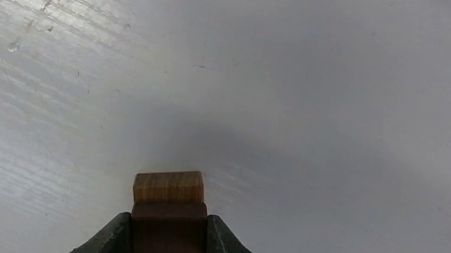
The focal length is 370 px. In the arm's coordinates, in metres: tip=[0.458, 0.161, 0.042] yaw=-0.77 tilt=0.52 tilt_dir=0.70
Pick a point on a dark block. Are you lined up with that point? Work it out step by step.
Dark block: at (170, 246)
Where the gripper would land: (168, 222)
Error right in the image ≈ 0.000 m
Error up in the image ≈ -0.003 m
Image right, in the arm's axes = (cos(yaw), sin(yaw)) = (cos(-0.77), sin(-0.77)) = (0.718, -0.696)
Image up, in the arm's axes = (-sin(yaw), cos(yaw)) = (0.696, 0.718)
Move = error right × image right + error up × image up = 0.000 × (0.718, -0.696) + (-0.003) × (0.696, 0.718) = (-0.002, -0.002) m
New position = tip + move = (0.458, 0.161) + (-0.002, -0.002) = (0.456, 0.159) m
Length of the move = √((-0.002)² + (-0.002)²) = 0.003 m
Lined up (within 0.02 m)? 0.003 < 0.02, so yes
